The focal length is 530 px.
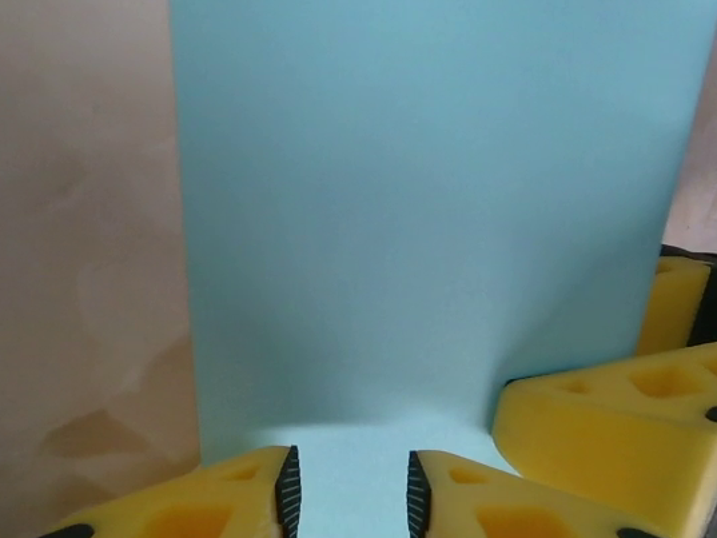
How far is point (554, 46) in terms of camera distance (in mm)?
113

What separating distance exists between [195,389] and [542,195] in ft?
0.284

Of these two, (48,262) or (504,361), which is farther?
(504,361)

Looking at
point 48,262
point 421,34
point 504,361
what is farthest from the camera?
point 504,361

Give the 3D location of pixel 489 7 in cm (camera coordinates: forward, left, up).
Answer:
(10.3, -2.5, 5.1)

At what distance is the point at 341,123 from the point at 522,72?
44mm

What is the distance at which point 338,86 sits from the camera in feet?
0.302

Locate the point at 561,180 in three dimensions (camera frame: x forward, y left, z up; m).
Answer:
(0.123, -0.047, 0.020)

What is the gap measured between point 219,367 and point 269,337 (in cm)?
1.1

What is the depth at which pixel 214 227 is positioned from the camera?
85mm

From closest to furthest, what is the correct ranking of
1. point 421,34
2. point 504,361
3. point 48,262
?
point 48,262
point 421,34
point 504,361

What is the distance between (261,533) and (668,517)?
2.49 inches

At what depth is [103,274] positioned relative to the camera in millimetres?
75

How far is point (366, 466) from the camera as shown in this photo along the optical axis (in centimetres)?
12.1

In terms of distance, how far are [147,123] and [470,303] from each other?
3.11 inches

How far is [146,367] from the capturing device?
0.272 ft

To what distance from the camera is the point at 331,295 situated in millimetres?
103

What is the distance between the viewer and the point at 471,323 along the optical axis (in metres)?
0.124

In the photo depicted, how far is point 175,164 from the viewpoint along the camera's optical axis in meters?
0.079

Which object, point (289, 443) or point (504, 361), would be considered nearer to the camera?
point (289, 443)

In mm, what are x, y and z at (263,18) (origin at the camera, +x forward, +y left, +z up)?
(81, 15, 39)

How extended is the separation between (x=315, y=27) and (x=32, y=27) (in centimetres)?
4.1

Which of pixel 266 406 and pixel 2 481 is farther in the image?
pixel 266 406
